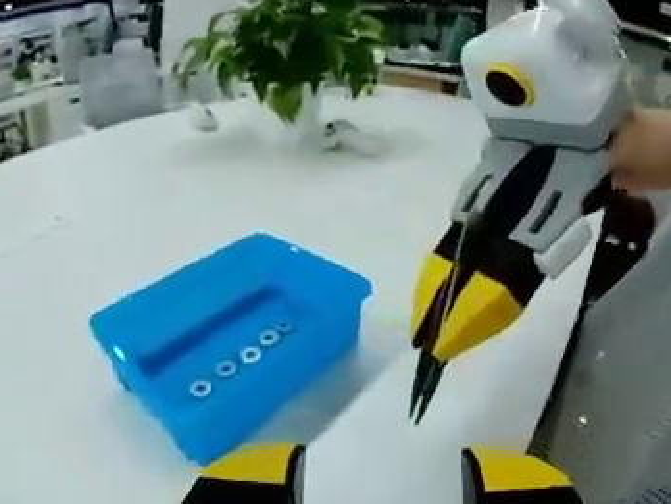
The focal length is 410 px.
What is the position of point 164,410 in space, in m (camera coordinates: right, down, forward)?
(-0.089, 0.079, 0.183)

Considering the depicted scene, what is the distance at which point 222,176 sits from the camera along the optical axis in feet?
2.034

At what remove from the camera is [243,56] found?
2.126ft

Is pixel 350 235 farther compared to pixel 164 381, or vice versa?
pixel 350 235

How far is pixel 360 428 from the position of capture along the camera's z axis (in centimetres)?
23.7

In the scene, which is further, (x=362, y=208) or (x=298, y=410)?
(x=362, y=208)

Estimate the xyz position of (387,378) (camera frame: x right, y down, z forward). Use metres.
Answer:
(0.035, 0.089, 0.275)

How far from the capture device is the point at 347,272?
0.969 feet

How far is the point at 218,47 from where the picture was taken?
2.152 ft

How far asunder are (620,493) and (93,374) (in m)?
0.368

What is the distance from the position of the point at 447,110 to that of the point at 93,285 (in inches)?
47.80

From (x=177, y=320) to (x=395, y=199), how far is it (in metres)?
0.358

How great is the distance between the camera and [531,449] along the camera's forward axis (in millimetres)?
228

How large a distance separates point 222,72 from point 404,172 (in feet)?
1.285

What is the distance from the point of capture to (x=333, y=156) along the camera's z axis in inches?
28.39

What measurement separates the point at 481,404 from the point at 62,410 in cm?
29.5

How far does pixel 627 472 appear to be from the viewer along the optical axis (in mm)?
176

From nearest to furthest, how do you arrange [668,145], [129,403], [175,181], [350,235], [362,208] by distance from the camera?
[668,145], [129,403], [350,235], [362,208], [175,181]

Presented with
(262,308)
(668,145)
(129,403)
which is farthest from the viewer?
(262,308)

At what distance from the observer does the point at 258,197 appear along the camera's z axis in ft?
1.804

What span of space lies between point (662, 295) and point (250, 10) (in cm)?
74.0

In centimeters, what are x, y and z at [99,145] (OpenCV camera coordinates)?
(-55.6, -24.2, 80.8)
